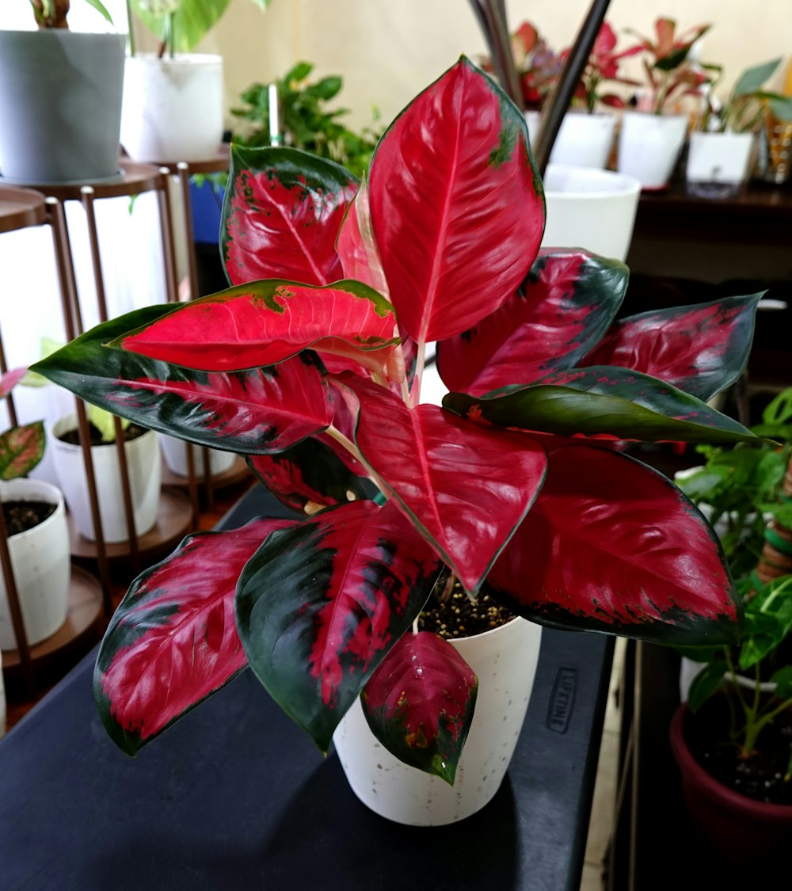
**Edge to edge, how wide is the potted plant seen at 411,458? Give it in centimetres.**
42.7 centimetres

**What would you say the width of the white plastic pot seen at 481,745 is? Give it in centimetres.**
12.2 centimetres

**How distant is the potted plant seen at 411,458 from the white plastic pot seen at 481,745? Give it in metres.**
0.284 metres

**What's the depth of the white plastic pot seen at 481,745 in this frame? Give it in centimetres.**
86.3 centimetres

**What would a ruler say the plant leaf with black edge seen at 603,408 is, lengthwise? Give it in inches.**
7.2 inches

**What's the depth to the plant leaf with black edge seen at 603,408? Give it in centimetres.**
65.9 centimetres

